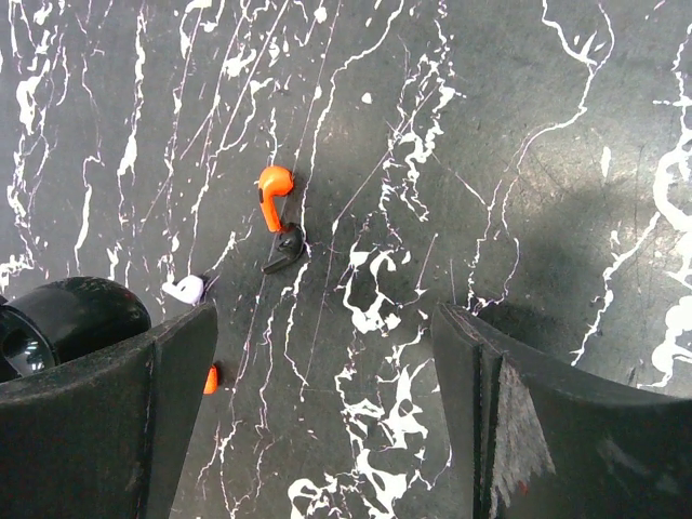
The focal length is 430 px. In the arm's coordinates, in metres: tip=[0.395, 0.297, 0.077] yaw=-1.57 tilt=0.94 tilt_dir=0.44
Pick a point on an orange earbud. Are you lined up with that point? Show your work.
Orange earbud: at (275, 183)
Going straight down, the gripper lands at: (387, 293)
Error right in the image ≈ -0.053 m
Error up in the image ≈ 0.052 m
Image right, in the arm's axes = (cos(yaw), sin(yaw)) = (cos(-1.57), sin(-1.57)) = (0.001, -1.000)
Image up, in the arm's axes = (-sin(yaw), cos(yaw)) = (1.000, 0.001)
Move = error right × image right + error up × image up = -0.053 × (0.001, -1.000) + 0.052 × (1.000, 0.001) = (0.052, 0.053) m
Goal = tip + move = (0.395, 0.297) + (0.052, 0.053) = (0.447, 0.350) m
Distance to move = √(0.052² + 0.053²) = 0.074 m
Lined up (within 0.02 m)? 0.074 ≥ 0.02, so no
